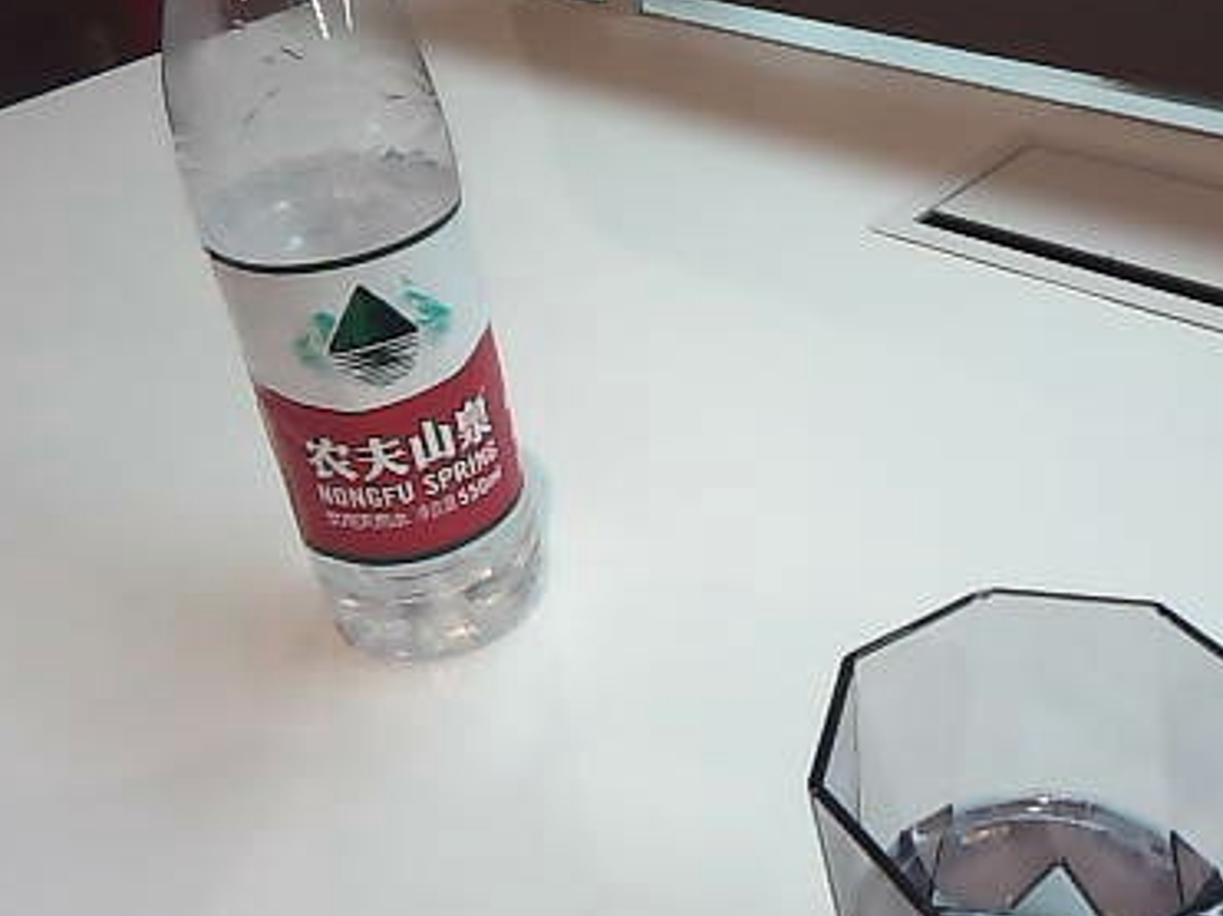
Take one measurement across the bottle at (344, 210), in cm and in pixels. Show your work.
True size: about 6.2 cm
Opposite edges: (207, 250), (457, 178)
Size in pixels = sqrt((457 - 207)^2 + (250 - 178)^2) = 260 px
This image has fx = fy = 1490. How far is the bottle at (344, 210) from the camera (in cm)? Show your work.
Depth = focal length * true size / size in pixels = 1490 * 6.2 / 260 = 35.5 cm
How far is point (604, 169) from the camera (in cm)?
71.0
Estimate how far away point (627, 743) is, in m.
0.40
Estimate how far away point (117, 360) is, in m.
0.59
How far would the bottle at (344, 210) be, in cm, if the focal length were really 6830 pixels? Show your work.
Depth = focal length * true size / size in pixels = 6830 * 6.2 / 260 = 162.9 cm
